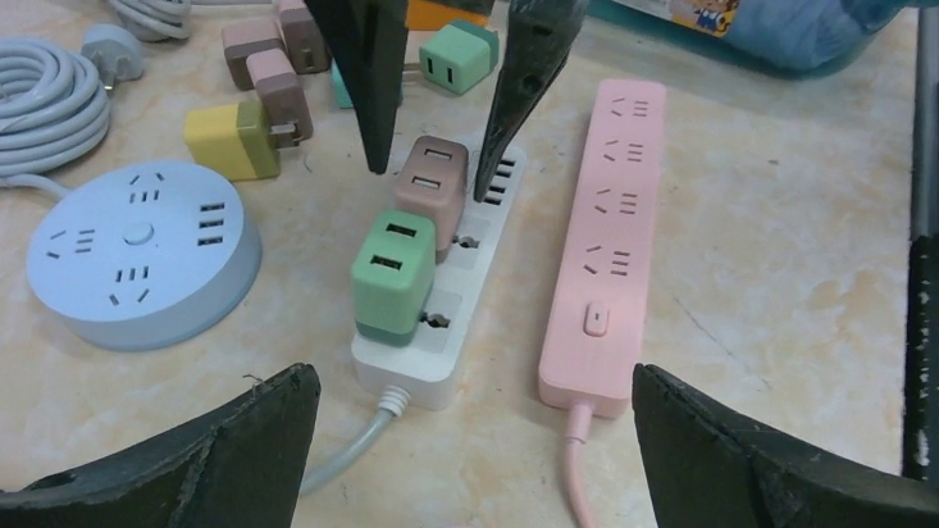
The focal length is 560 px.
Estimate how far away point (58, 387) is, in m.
0.27
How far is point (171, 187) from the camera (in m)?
0.30
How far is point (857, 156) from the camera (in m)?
0.37
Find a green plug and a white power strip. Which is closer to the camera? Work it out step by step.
Green plug: pixel (393, 262), depth ≈ 22.1 cm
White power strip: pixel (416, 365), depth ≈ 24.5 cm
Comparison: 22.1 < 24.5
Closer: green plug
